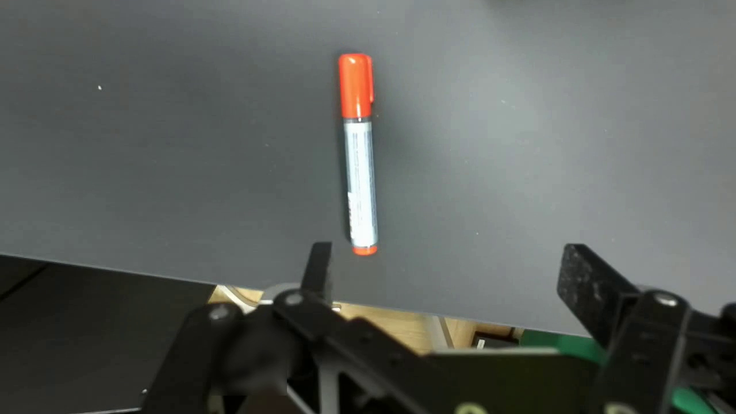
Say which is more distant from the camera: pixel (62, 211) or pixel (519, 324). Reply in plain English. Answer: That would be pixel (519, 324).
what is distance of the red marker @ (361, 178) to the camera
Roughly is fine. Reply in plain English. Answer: About 27 cm.
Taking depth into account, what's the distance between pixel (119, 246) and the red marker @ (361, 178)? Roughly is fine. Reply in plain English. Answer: Just about 18 cm.
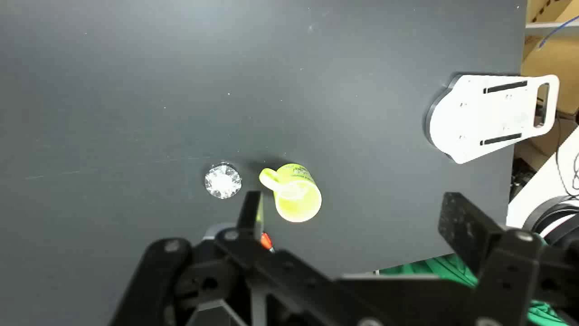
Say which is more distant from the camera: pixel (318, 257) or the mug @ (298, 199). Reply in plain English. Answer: That would be pixel (318, 257).
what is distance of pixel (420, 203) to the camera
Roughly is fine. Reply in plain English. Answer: About 78 cm.
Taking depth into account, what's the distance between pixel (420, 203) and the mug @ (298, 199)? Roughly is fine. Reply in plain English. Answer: Just about 31 cm.
